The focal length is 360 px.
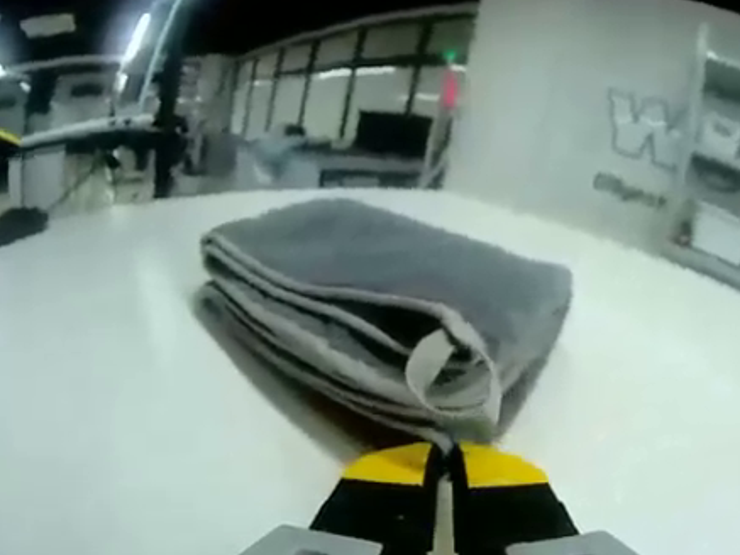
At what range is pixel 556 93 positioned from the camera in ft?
6.654

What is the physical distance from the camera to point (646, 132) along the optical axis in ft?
5.632

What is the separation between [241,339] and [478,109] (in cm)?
263.2

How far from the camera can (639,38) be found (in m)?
1.539

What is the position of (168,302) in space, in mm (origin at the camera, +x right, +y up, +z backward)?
(-139, -16, -218)

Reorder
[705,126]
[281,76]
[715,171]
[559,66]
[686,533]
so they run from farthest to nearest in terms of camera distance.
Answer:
[281,76]
[559,66]
[715,171]
[705,126]
[686,533]

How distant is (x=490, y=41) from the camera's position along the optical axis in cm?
215.7

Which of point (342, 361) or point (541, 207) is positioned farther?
point (541, 207)

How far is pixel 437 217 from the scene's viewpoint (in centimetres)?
59.1

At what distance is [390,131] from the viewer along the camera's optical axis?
3.184m

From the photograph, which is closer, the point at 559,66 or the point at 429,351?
the point at 429,351

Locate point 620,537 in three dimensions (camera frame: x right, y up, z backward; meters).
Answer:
(0.087, -0.099, -0.083)

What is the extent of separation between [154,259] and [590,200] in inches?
100.07

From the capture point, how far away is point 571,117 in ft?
6.682

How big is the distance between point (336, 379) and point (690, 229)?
2.252 meters

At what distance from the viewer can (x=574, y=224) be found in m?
2.214

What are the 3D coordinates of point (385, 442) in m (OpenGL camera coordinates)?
(0.004, -0.067, -0.135)

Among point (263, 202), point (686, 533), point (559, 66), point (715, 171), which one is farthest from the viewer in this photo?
point (559, 66)

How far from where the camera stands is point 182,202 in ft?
1.604

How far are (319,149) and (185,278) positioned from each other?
2075mm

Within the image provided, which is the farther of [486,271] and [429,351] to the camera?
[486,271]

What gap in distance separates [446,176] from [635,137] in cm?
143.9

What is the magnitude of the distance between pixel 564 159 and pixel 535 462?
2.564 m
